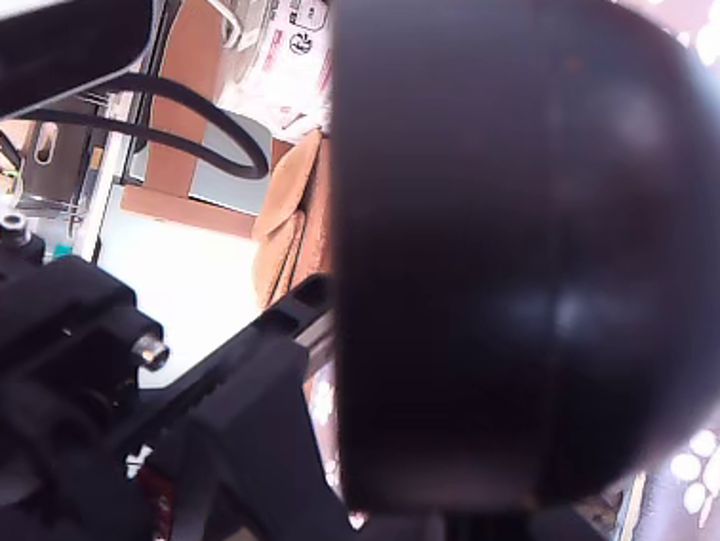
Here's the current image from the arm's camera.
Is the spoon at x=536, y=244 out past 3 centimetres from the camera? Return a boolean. true
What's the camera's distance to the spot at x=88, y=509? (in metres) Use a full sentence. The spot at x=88, y=509 appears at a camera distance of 0.13 metres.
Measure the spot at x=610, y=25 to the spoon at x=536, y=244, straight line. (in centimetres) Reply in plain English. Straight-line distance, the spot at x=610, y=25 to the spoon at x=536, y=244: 2 centimetres.
